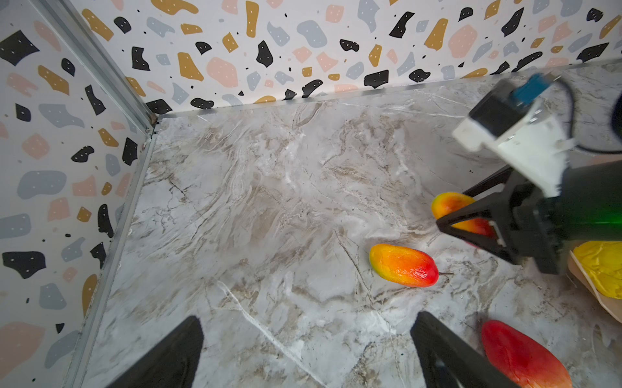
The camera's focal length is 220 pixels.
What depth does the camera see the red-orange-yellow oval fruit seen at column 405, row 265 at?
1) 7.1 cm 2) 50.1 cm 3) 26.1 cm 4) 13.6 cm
3)
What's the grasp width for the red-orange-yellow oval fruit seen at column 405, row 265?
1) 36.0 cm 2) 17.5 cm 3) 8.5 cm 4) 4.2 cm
4)
